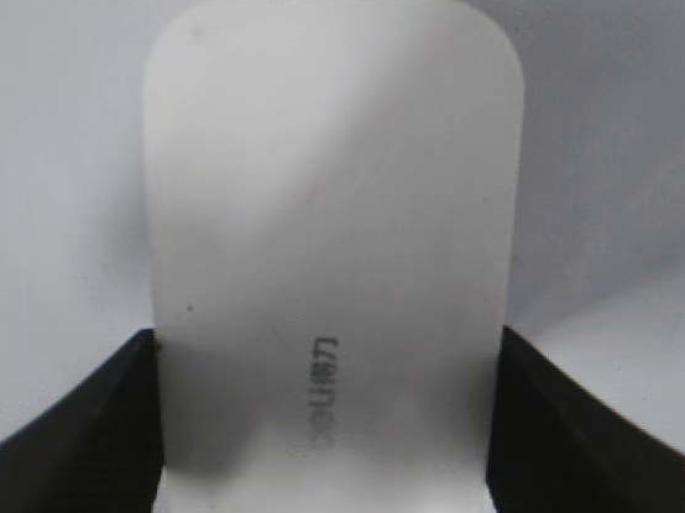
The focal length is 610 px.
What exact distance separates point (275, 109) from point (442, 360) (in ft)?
0.174

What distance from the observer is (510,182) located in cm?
10.1

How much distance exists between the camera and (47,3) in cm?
13.0

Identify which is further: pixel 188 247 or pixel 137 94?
pixel 137 94

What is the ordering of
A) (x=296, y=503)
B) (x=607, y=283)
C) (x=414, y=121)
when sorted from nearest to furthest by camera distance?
(x=414, y=121) → (x=296, y=503) → (x=607, y=283)

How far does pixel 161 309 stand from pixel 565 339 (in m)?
0.094

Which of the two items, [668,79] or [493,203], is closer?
[493,203]

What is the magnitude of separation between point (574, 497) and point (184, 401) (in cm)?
6.9

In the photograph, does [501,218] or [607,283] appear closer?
[501,218]

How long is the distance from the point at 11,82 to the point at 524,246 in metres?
0.123

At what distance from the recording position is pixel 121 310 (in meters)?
0.155

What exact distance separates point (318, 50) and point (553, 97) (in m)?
0.057

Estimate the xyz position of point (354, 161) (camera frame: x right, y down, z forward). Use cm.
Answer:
(0.2, -1.6, 10.1)

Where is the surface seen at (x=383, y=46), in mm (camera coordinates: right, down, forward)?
(7, -34, 97)

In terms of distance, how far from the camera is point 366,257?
105 mm

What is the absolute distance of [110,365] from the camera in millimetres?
100

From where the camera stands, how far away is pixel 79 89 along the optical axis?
0.447 ft

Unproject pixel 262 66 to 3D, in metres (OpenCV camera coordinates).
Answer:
(-0.013, -0.031, 0.098)

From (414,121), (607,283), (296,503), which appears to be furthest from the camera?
(607,283)

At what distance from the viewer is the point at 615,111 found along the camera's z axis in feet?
0.419

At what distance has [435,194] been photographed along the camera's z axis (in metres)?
0.102

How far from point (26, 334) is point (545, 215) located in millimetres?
135

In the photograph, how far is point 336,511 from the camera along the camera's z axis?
12.1 cm
